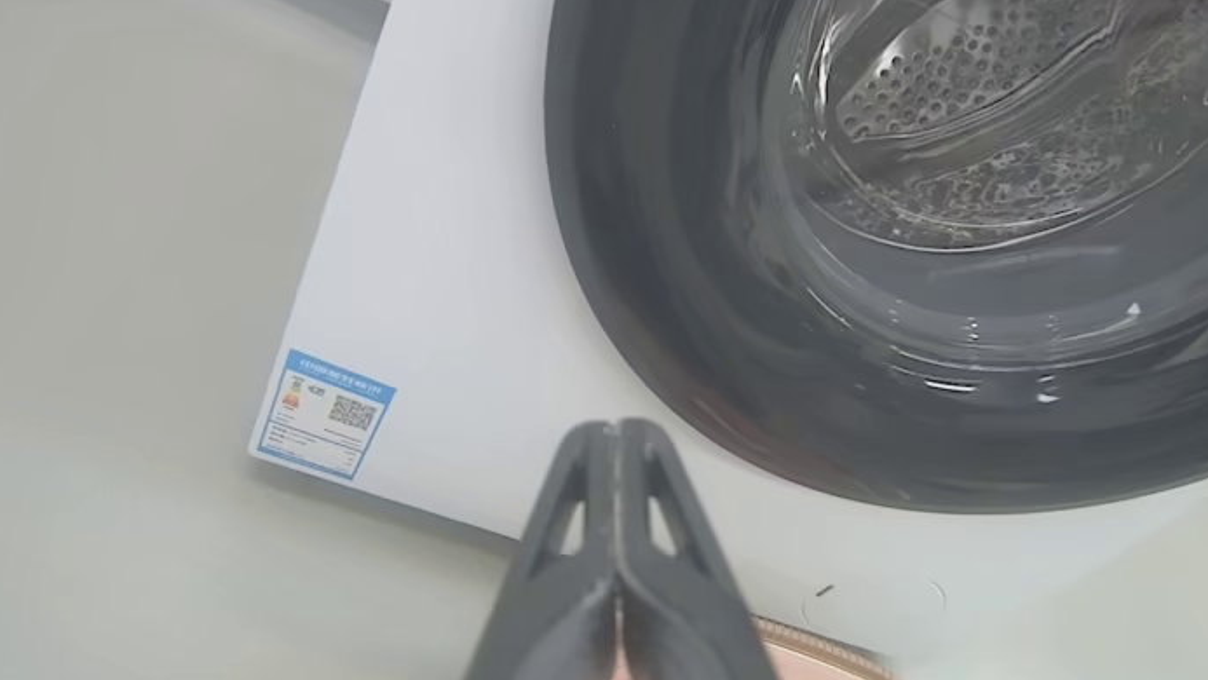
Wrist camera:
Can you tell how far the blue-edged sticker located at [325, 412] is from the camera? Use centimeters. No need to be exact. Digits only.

56

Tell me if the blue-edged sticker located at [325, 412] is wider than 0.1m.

nope

